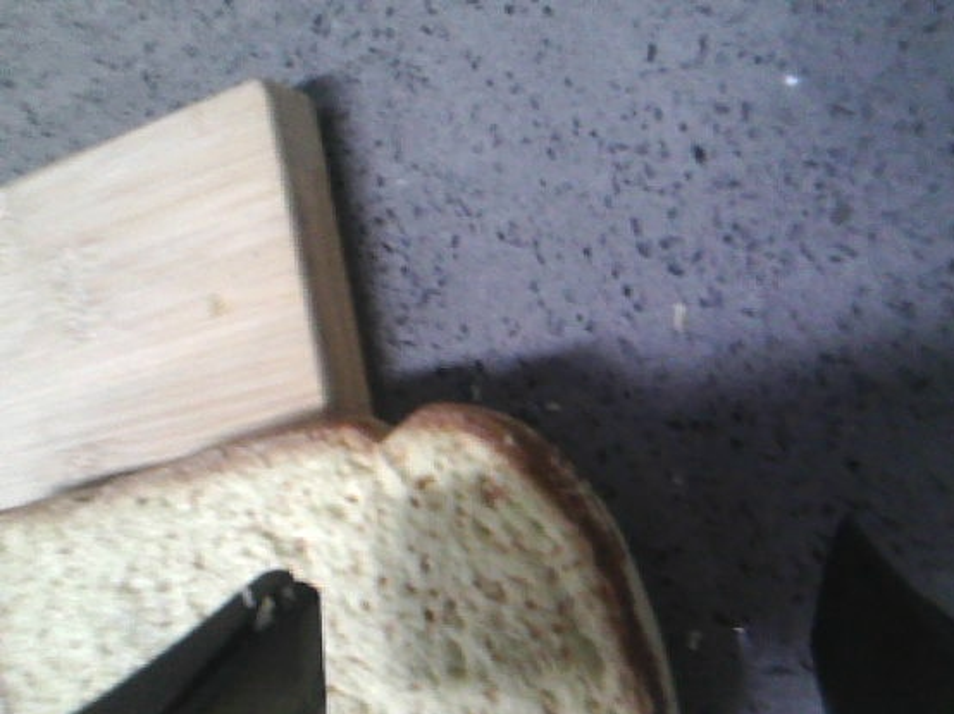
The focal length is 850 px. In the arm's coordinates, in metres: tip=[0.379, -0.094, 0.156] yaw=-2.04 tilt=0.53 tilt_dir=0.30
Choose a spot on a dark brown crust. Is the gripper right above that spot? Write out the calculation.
Dark brown crust: at (619, 582)
Going straight down, the gripper lands at: (616, 593)
Offset right in the image ~ -0.001 m
Offset up in the image ~ 0.002 m
Image right, in the arm's axes = (cos(yaw), sin(yaw)) = (cos(-2.04), sin(-2.04)) = (-0.452, -0.892)
Image up, in the arm's axes = (-sin(yaw), cos(yaw)) = (0.892, -0.452)
Move = offset right * image right + offset up * image up = -0.001 * (-0.452, -0.892) + 0.002 * (0.892, -0.452) = (0.002, 0.000) m
Goal = tip + move = (0.379, -0.094) + (0.002, 0.000) = (0.381, -0.094) m
Length of the move = sqrt(0.002**2 + 0.000**2) = 0.002 m
Lined up (within 0.02 m)? 0.002 < 0.02, so yes
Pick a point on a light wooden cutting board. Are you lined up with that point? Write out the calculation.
Light wooden cutting board: at (148, 293)
Going straight down, the gripper lands at: (616, 593)
Offset right in the image ~ -0.109 m
Offset up in the image ~ 0.057 m
Image right, in the arm's axes = (cos(yaw), sin(yaw)) = (cos(-2.04), sin(-2.04)) = (-0.452, -0.892)
Image up, in the arm's axes = (-sin(yaw), cos(yaw)) = (0.892, -0.452)
Move = offset right * image right + offset up * image up = -0.109 * (-0.452, -0.892) + 0.057 * (0.892, -0.452) = (0.100, 0.071) m
Goal = tip + move = (0.379, -0.094) + (0.100, 0.071) = (0.479, -0.023) m
Length of the move = sqrt(0.100**2 + 0.071**2) = 0.123 m
Lined up (within 0.02 m)? 0.123 >= 0.02, so no
